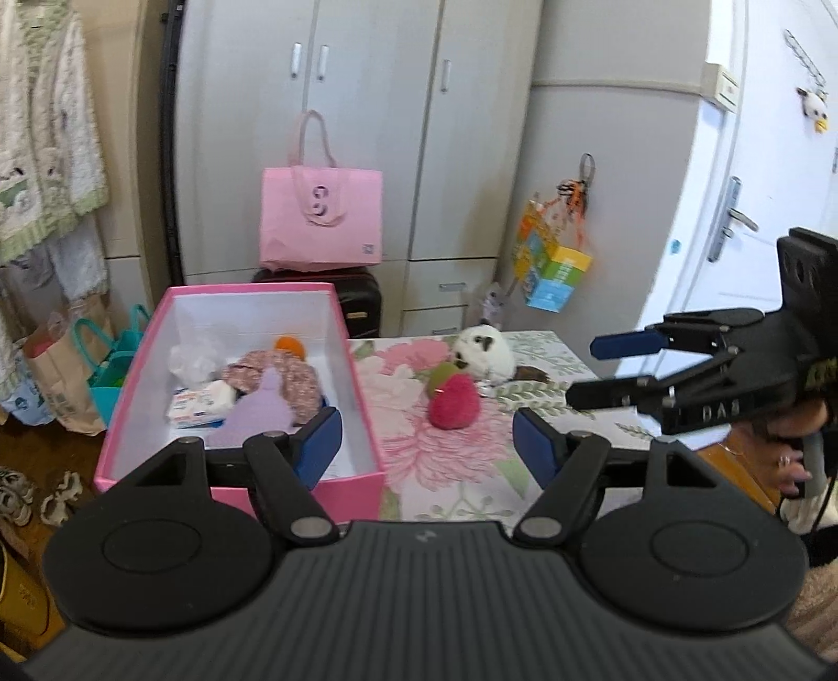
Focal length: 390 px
Tell me if the red strawberry plush seen at (455, 403) would slide into a 4 centimetres opening without touching the sides. (yes/no)
Answer:
No.
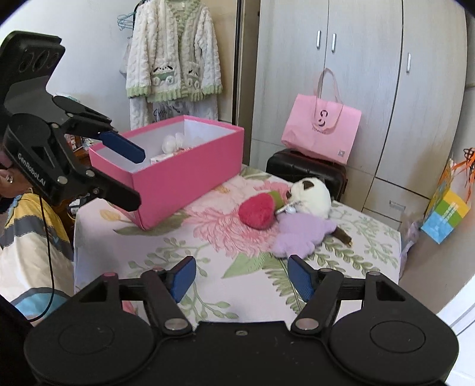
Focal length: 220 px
Tell me if the fluffy red plush seen at (256, 210) would slide into a 2 centimetres opening without touching the sides. (yes/no)
Answer:
No.
